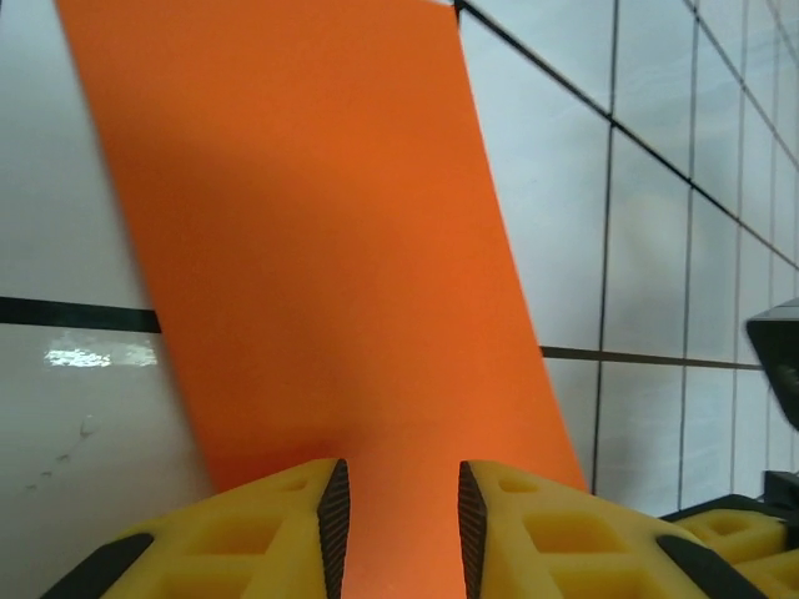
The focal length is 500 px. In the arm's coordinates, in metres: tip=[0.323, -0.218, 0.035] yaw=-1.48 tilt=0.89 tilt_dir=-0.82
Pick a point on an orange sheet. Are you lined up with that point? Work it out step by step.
Orange sheet: at (292, 144)
Spot straight below the gripper: (326, 456)
Offset right in the image ≈ -0.010 m
Offset up in the image ≈ 0.069 m
Image right, in the arm's axes = (cos(yaw), sin(yaw)) = (cos(-1.48), sin(-1.48)) = (0.091, -0.996)
Image up, in the arm's axes = (-sin(yaw), cos(yaw)) = (0.996, 0.091)
Move = offset right × image right + offset up × image up = -0.010 × (0.091, -0.996) + 0.069 × (0.996, 0.091) = (0.068, 0.016) m
New position = tip + move = (0.323, -0.218) + (0.068, 0.016) = (0.391, -0.202) m
Distance to move = √(0.068² + 0.016²) = 0.070 m
Lined up (within 0.02 m)? 0.070 ≥ 0.02, so no
